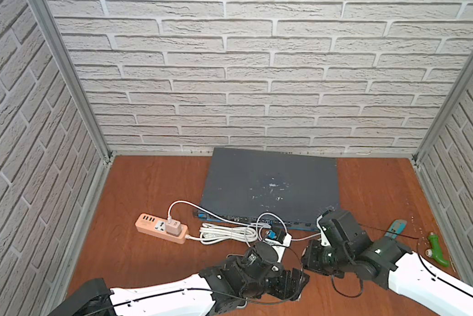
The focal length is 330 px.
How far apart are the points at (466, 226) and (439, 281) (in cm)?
63.5
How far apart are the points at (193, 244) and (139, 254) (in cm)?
15.9
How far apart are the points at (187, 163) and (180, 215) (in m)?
0.225
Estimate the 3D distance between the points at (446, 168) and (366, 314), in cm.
59.6
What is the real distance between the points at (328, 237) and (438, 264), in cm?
50.7
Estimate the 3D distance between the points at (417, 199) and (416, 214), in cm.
7.0
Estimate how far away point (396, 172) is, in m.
1.190
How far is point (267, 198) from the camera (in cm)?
106.0
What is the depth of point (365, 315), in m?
0.871
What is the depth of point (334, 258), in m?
0.691
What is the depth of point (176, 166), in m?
1.205
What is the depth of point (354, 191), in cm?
113.5
